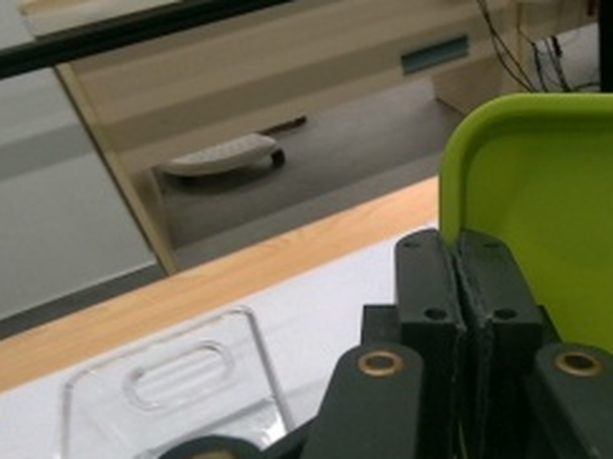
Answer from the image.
Estimate the camera's range to the spot at (18, 132). Report lengths in feet. Answer: 4.3 feet
Estimate the camera's range to the spot at (71, 79). Report lengths in feet. Answer: 4.3 feet
Estimate the camera's range to the spot at (31, 31). Report lengths in feet. Answer: 4.0 feet
Estimate the camera's range to the spot at (210, 172). Report lengths in feet. Answer: 6.5 feet
Estimate the camera's range to the spot at (69, 334). Report lengths in feet. Answer: 1.6 feet
